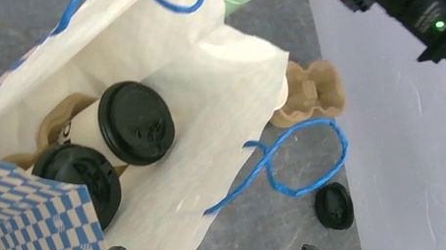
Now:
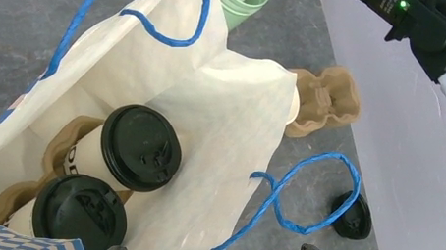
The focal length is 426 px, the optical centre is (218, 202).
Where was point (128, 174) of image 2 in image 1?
[124, 146]
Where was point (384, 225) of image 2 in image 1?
[366, 218]
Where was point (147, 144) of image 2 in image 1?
[143, 119]
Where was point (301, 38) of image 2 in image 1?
[289, 34]
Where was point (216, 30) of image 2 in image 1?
[214, 6]
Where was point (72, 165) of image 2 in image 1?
[67, 139]
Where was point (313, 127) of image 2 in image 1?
[300, 118]
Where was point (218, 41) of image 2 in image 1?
[216, 17]
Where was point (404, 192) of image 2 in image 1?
[385, 186]
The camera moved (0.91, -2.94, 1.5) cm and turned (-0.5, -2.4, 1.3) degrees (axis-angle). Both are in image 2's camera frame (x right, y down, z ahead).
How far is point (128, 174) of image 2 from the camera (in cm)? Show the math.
Match in image 1: (124, 146)
Lens distortion: small
Corrected for the turn = (124, 146) rotated by (0.5, 2.4, -1.3) degrees = (141, 145)
Shift in y = 145 - 174 = -29 px
Pixels from centre = 145 - 202 = -57 px
Depth = (focal length × move down - pixels from centre × move ahead) / shift = (426 × (-2.94) - (-57) × 1.5) / (-29) = (-1252.44 - (-85.5)) / (-29) = -1166.94 / (-29) = 40.2 cm
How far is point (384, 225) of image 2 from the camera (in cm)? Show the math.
Match in image 1: (366, 218)
Lens distortion: small
Corrected for the turn = (366, 218) rotated by (0.5, 2.4, -1.3) degrees = (387, 211)
Shift in y = 211 - 225 = -14 px
Pixels from centre = 211 - 202 = 9 px
Depth = (focal length × move down - pixels from centre × move ahead) / shift = (426 × (-2.94) - 9 × 1.5) / (-14) = (-1252.44 - 13.5) / (-14) = -1265.94 / (-14) = 90.4 cm
